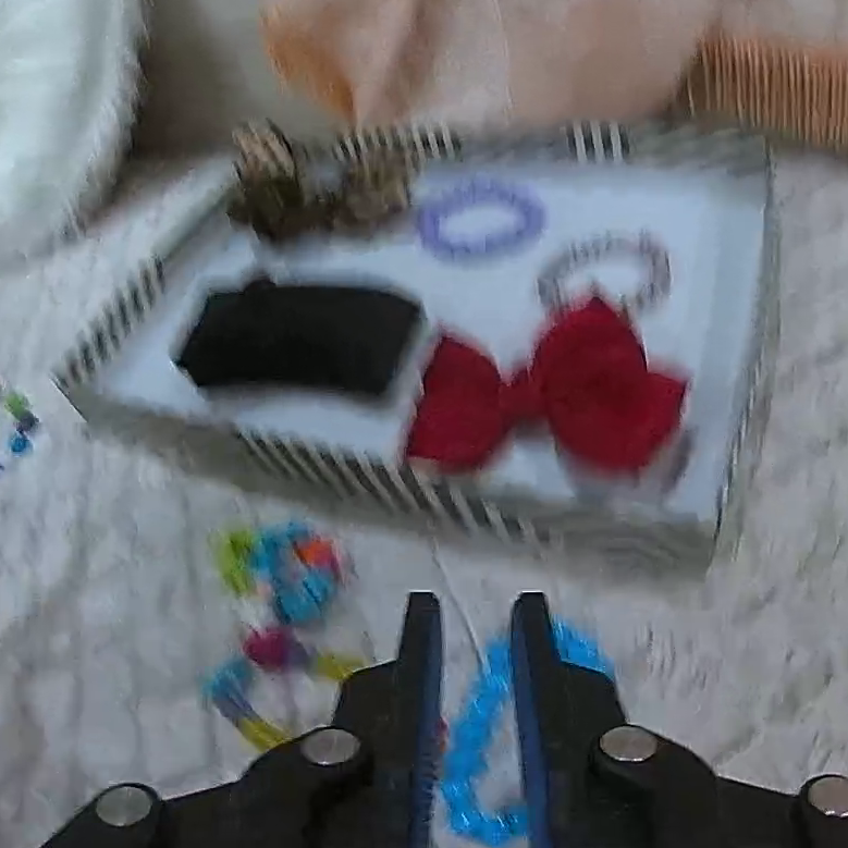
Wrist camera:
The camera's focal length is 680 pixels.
Which edge of the image, left or right, should be trimmed inward to remove the black pouch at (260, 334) while keeping the red bow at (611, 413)?
left
Suppose the picture is spun 180°: on which side of the black pouch does the red bow land, right or left?
left
